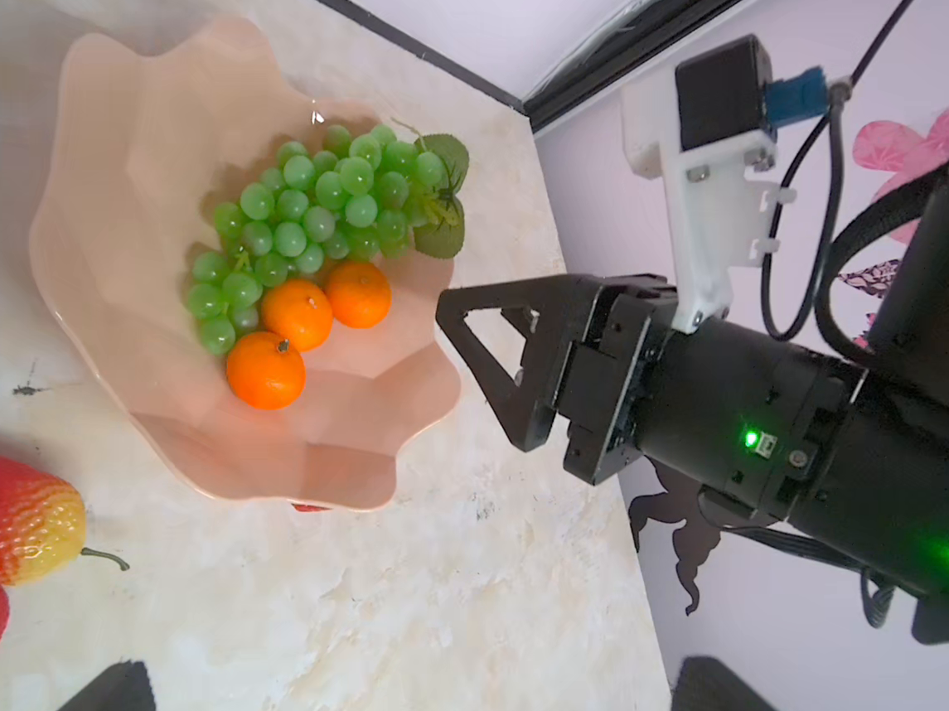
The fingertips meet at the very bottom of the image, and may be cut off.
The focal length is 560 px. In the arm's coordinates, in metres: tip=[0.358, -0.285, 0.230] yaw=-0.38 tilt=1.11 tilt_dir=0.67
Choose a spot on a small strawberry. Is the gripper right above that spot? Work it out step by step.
Small strawberry: at (5, 514)
Going straight down, the gripper lands at: (52, 670)
Gap right in the picture ≈ -0.035 m
Gap up in the picture ≈ 0.051 m
Picture right, in the arm's axes = (cos(yaw), sin(yaw)) = (cos(-0.38), sin(-0.38)) = (0.929, -0.371)
Picture up, in the arm's axes = (-sin(yaw), cos(yaw)) = (0.371, 0.929)
Move = gap right × picture right + gap up × picture up = -0.035 × (0.929, -0.371) + 0.051 × (0.371, 0.929) = (-0.014, 0.060) m
Target = tip + move = (0.358, -0.285) + (-0.014, 0.060) = (0.344, -0.225) m
Distance to move = √((-0.014)² + 0.060²) = 0.062 m
Lined up (within 0.02 m)? 0.062 ≥ 0.02, so no
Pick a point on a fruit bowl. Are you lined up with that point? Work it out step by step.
Fruit bowl: at (176, 123)
Going straight down, the gripper lands at: (52, 670)
Gap right in the picture ≈ -0.006 m (measured in the arm's xy plane; from this camera angle, the point appears right of the landing spot)
Gap up in the picture ≈ 0.254 m
Picture right, in the arm's axes = (cos(yaw), sin(yaw)) = (cos(-0.38), sin(-0.38)) = (0.929, -0.371)
Picture up, in the arm's axes = (-sin(yaw), cos(yaw)) = (0.371, 0.929)
Move = gap right × picture right + gap up × picture up = -0.006 × (0.929, -0.371) + 0.254 × (0.371, 0.929) = (0.089, 0.238) m
Target = tip + move = (0.358, -0.285) + (0.089, 0.238) = (0.447, -0.047) m
Distance to move = √(0.089² + 0.238²) = 0.254 m
Lined up (within 0.02 m)? 0.254 ≥ 0.02, so no
